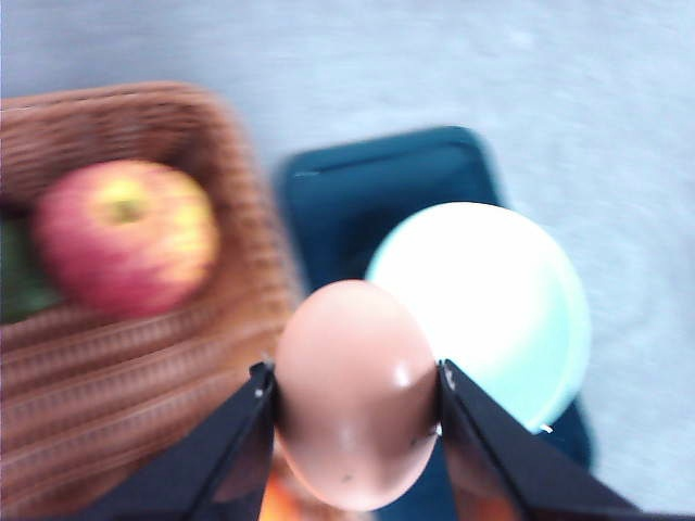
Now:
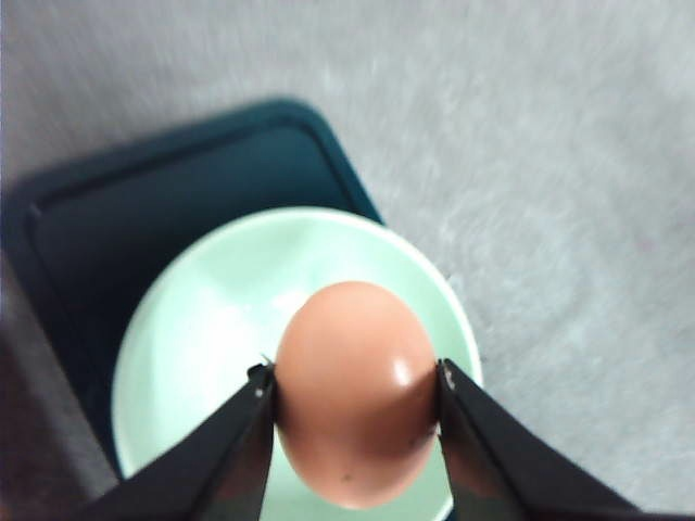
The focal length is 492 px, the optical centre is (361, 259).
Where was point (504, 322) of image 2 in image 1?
[588, 319]
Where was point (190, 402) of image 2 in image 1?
hidden
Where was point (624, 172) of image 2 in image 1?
out of view
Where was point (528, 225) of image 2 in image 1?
[616, 251]
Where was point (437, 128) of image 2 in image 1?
[559, 167]
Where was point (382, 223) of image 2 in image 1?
hidden
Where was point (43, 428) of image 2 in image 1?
hidden
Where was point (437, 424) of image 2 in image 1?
on the gripper
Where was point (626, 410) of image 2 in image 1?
[668, 405]
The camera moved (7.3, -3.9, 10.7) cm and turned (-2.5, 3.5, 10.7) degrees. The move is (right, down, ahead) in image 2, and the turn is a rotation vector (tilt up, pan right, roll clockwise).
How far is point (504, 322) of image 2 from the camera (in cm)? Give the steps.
Match in image 1: (588, 319)
Lens distortion: small
Without the rotation = (588, 319) rotated by (2.5, -3.5, -10.7) degrees = (557, 257)
Parallax in y = 257 − 322 = -65 px
Pixels from centre = 257 − 259 = -2 px
Depth = (focal length × move down − pixels from centre × move ahead) ÷ parallax = (492 × (-3.9) − (-2) × 10.7) ÷ (-65) = (-1918.8 − (-21.4)) ÷ (-65) = -1897.4 ÷ (-65) = 29.2 cm
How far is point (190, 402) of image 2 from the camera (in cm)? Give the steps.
Match in image 1: hidden, so can't triangulate
Estimated depth ≈ 20.6 cm
